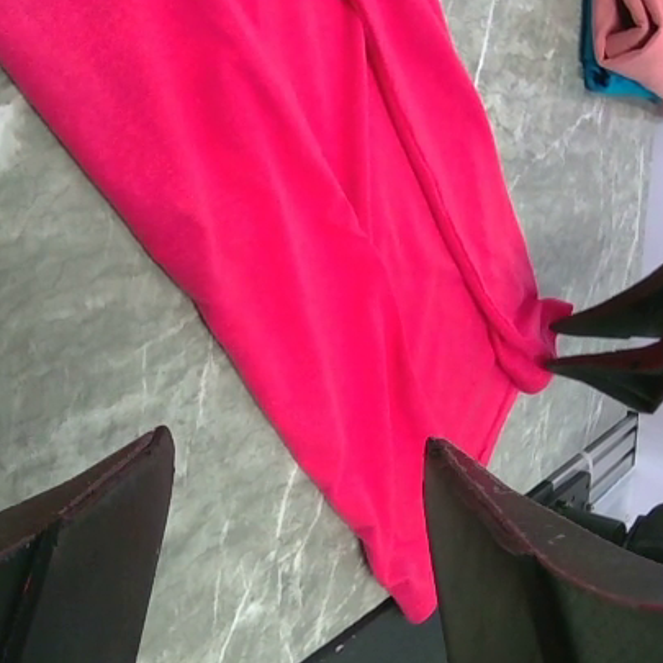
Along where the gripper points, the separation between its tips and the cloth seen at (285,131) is 16.3 centimetres.
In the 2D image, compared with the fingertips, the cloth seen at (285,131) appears higher.
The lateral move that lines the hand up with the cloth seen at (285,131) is 1.1 centimetres to the left.
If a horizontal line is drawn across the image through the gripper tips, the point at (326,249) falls above it.
